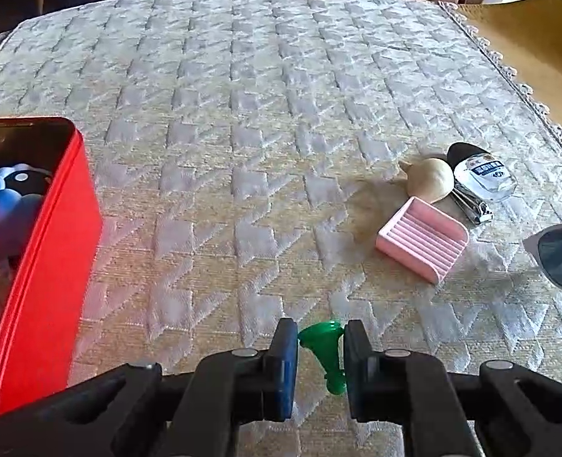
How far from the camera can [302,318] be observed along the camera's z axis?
0.710 feet

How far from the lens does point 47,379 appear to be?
16.1 cm

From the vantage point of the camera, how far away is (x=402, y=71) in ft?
1.29

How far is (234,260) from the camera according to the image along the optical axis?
237 millimetres

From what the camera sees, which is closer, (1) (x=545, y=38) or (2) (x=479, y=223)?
(2) (x=479, y=223)

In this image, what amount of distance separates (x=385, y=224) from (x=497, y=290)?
74 millimetres

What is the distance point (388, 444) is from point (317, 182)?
6.30 inches

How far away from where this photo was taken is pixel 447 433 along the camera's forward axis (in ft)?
0.21

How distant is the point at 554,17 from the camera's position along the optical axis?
492 millimetres

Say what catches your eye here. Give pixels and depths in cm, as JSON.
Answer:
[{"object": "blue-purple toy", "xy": [8, 201], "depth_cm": 17.7}, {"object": "black lid", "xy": [463, 153], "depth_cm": 29.6}, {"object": "nail clipper", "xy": [474, 206], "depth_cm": 26.9}, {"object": "red tin box", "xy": [37, 252], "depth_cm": 15.9}, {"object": "pink soap dish", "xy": [421, 240], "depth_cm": 25.1}]

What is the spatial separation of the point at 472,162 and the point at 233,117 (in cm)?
16.6

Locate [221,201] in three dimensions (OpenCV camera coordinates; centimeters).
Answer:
(-3.4, -1.5, 26.4)

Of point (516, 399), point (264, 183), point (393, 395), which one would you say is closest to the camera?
point (516, 399)

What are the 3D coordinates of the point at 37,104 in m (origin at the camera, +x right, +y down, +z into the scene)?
(-0.191, -0.094, 0.321)

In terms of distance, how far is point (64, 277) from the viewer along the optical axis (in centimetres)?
18.6

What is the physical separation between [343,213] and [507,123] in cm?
19.5

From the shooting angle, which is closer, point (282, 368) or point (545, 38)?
point (282, 368)

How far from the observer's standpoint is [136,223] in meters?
0.25
